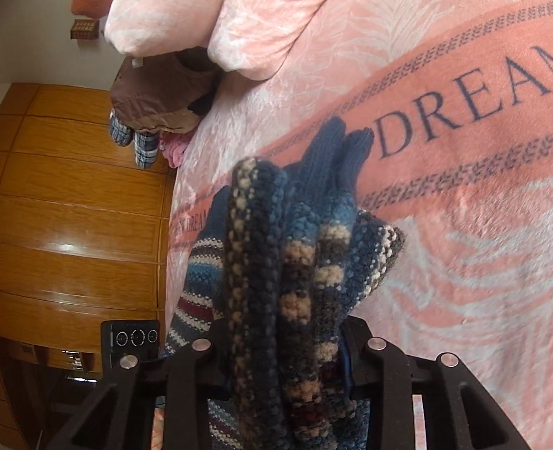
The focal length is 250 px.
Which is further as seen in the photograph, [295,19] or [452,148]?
[295,19]

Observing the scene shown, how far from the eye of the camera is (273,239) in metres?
0.07

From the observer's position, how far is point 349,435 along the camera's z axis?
0.07 meters

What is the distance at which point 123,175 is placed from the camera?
69.23 inches

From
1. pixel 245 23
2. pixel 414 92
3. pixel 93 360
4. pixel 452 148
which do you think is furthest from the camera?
pixel 93 360

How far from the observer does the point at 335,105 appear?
223 mm

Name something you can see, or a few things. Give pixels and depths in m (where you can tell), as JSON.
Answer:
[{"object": "striped knit glove", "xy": [312, 241]}, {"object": "brown garment", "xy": [154, 96], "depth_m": 0.630}, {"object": "wooden wardrobe", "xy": [65, 221]}, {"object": "pink blanket", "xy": [469, 241], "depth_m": 0.107}]

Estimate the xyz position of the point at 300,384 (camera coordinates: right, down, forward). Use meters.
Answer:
(0.007, 0.054, 0.071)

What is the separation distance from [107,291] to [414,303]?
2033 millimetres

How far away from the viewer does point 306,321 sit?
7.7cm

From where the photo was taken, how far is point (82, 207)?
1.52 m

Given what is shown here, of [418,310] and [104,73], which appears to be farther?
[104,73]

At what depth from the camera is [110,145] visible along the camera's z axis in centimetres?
171.0

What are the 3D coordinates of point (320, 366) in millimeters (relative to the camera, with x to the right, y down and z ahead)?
(15, 50, 77)

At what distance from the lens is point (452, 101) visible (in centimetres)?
12.0

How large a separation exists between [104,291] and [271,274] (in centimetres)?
202.7

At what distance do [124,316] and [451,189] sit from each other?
6.837ft

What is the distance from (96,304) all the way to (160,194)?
1.05m
